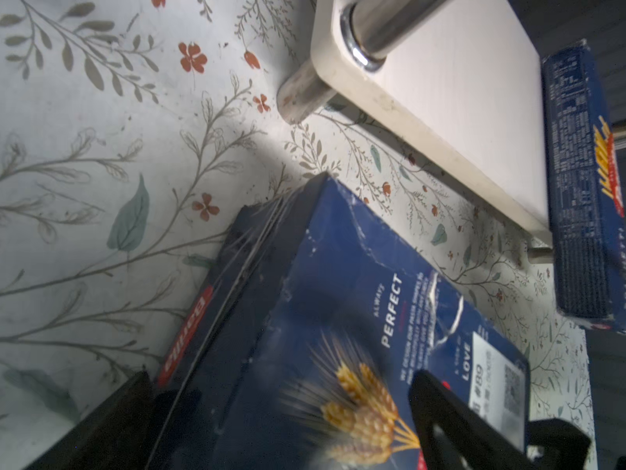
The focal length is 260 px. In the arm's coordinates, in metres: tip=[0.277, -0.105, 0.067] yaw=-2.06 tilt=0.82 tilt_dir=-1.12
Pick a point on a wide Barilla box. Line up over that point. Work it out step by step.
Wide Barilla box: pixel (324, 312)
Where the gripper would land: (279, 387)
Error right in the picture ≈ 0.008 m
Error up in the picture ≈ 0.025 m
Picture right, in the arm's axes = (cos(yaw), sin(yaw)) = (cos(-2.06), sin(-2.06)) = (-0.470, -0.883)
Picture up, in the arm's axes = (-sin(yaw), cos(yaw)) = (0.883, -0.470)
Move = error right * picture right + error up * picture up = 0.008 * (-0.470, -0.883) + 0.025 * (0.883, -0.470) = (0.018, -0.019) m
Goal = tip + move = (0.277, -0.105) + (0.018, -0.019) = (0.295, -0.124) m
Length of the move = sqrt(0.018^2 + (-0.019)^2) = 0.026 m
Lined up before moving (within 0.02 m)? 0.026 >= 0.02, so no
